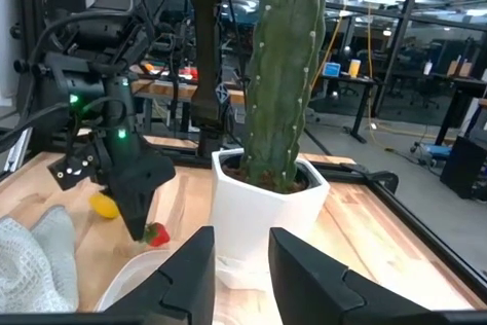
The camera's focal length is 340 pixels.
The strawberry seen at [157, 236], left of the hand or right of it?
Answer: left
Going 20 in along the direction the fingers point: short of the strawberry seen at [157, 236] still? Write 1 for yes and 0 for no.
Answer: 0
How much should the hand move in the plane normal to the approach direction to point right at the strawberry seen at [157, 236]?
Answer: 3.6 in left / 6.5 in down
